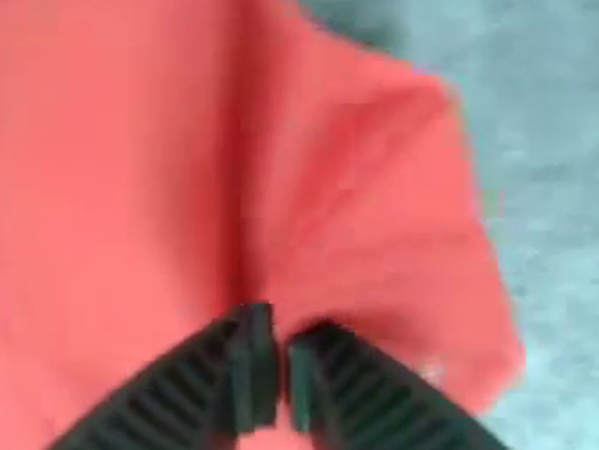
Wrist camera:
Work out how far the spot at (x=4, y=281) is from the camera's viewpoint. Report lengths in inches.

Maybe 5.6 inches.

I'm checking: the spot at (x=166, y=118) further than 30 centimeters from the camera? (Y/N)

N

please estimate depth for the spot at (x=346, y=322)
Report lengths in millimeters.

Its depth is about 128 millimeters.

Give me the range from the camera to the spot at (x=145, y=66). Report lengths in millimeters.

122 millimeters, roughly.

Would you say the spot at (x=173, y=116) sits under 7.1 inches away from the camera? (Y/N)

Y

